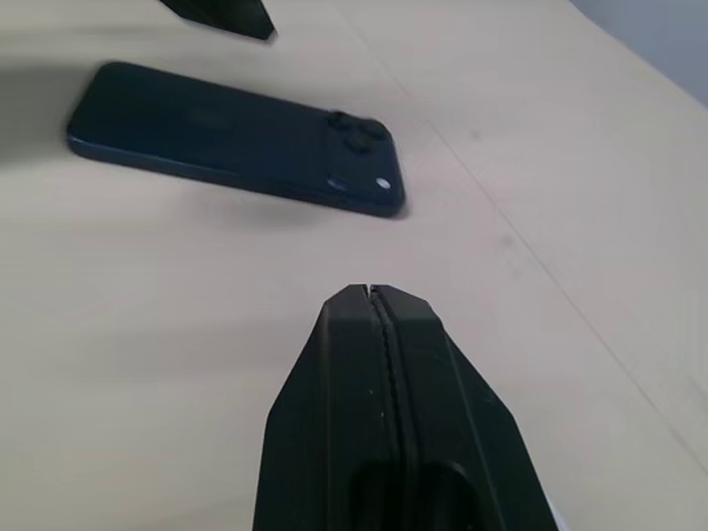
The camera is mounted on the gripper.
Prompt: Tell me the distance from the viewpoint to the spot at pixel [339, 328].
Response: 7.5 cm or so.

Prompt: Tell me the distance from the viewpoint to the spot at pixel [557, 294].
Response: 26.5 cm or so.

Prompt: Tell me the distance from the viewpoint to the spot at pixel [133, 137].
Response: 23.7 cm or so.

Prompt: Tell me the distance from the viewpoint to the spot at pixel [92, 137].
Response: 22.7 cm or so.

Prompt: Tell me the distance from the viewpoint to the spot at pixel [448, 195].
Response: 29.8 cm or so.

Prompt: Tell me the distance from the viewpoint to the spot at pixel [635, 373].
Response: 24.1 cm or so.

